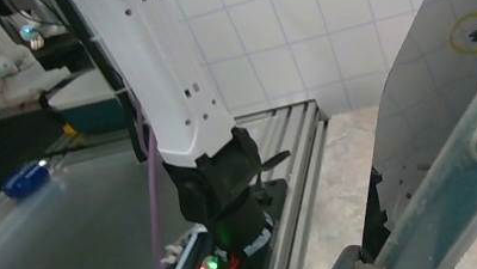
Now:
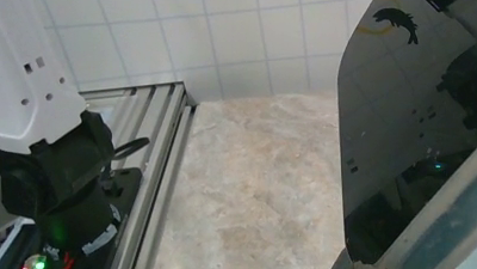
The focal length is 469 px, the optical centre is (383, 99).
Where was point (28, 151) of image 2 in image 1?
[194, 164]
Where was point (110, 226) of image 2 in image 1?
[264, 230]
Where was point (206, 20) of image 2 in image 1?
[329, 39]
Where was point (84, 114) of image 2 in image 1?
[233, 130]
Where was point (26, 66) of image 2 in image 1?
[186, 91]
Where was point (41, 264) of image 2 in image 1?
[214, 264]
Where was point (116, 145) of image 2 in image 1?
[263, 159]
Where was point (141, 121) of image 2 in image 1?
[282, 137]
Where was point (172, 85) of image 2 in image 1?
[305, 103]
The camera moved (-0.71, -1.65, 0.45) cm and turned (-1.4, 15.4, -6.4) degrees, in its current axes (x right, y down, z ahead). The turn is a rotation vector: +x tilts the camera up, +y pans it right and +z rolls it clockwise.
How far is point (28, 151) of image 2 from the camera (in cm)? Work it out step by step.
Same point in image 1: (194, 164)
Lens distortion: too large to triangulate
Estimated depth ≈ 36.9 cm
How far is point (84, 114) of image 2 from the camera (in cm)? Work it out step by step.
Same point in image 1: (233, 130)
Lens distortion: too large to triangulate
Estimated depth ≈ 41.3 cm
